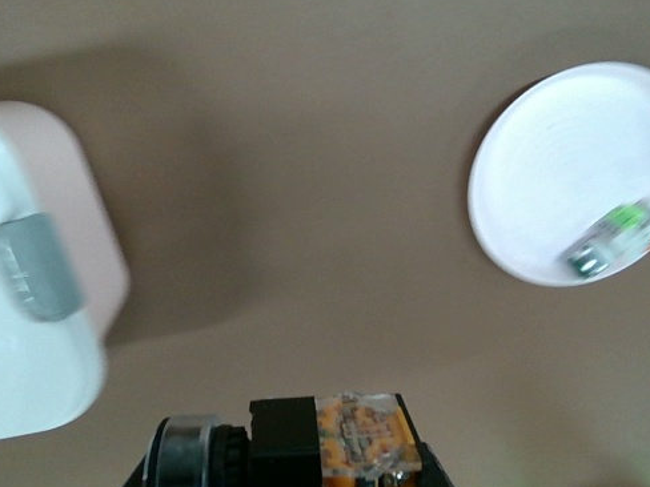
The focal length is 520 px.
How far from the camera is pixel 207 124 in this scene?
1.407ft

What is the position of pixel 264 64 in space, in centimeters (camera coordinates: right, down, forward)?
(-4.8, -14.0, 41.3)

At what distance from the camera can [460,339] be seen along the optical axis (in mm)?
498

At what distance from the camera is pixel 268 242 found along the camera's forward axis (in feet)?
1.527

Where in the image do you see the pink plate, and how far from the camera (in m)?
(564,153), 0.431 m

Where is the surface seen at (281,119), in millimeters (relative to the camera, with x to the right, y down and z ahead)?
(-35, -101, 427)

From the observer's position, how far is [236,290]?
1.582 feet

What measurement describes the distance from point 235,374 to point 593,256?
0.351m

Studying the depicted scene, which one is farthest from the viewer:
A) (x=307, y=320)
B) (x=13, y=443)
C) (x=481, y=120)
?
(x=13, y=443)

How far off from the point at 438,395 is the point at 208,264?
0.879ft

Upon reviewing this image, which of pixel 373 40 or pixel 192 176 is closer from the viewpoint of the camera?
pixel 373 40

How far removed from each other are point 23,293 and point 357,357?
303mm

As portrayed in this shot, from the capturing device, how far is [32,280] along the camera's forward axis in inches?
12.06

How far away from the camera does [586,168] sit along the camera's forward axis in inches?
17.15

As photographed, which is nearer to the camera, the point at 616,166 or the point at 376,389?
the point at 616,166

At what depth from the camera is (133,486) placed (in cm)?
12.4

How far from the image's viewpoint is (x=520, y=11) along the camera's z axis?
1.304 ft

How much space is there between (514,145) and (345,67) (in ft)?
0.499

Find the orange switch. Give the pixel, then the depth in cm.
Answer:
[330,465], 11.5 cm
